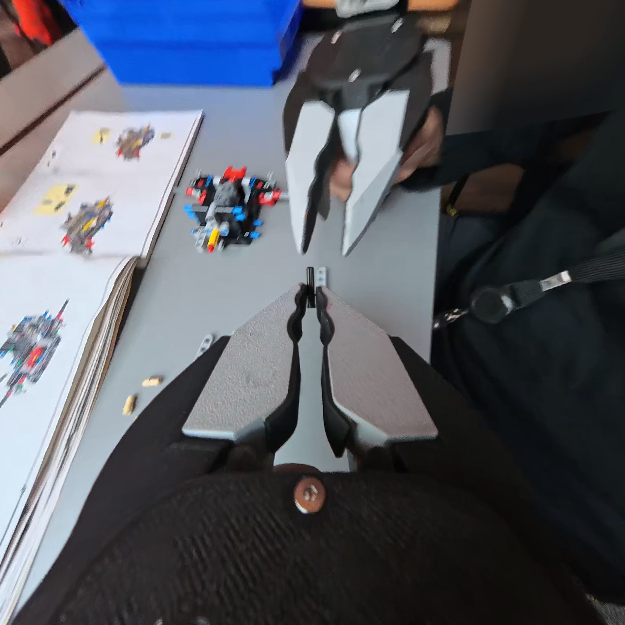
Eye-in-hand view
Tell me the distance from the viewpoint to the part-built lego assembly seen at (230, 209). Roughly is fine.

about 0.24 metres

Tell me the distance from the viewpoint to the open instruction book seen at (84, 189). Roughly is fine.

about 0.31 metres

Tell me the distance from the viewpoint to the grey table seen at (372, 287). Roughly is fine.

about 0.24 metres

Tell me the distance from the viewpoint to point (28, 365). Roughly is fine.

about 0.21 metres

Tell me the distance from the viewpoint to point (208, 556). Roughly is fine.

about 0.04 metres

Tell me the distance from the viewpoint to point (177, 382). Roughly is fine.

about 0.08 metres

